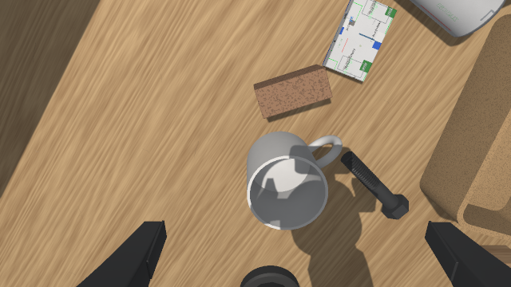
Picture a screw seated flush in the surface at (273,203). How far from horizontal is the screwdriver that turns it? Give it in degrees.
0°.
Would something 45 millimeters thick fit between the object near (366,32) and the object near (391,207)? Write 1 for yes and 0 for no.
1
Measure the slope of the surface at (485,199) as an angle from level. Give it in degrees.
0°.
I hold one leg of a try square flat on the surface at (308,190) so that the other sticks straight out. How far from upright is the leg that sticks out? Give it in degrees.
90°.
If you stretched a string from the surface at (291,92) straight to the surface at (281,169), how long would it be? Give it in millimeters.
118 millimeters.
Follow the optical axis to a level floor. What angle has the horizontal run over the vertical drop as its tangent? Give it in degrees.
17°.
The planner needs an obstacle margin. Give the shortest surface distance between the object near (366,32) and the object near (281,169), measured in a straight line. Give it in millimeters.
72 millimeters.
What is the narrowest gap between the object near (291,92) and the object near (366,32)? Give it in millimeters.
6 millimeters.
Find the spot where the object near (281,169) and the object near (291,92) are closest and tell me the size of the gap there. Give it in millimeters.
32 millimeters.
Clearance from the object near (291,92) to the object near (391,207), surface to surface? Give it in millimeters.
84 millimeters.
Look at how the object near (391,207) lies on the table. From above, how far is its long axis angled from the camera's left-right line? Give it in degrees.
45°.
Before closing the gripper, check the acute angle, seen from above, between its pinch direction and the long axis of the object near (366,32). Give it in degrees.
68°.
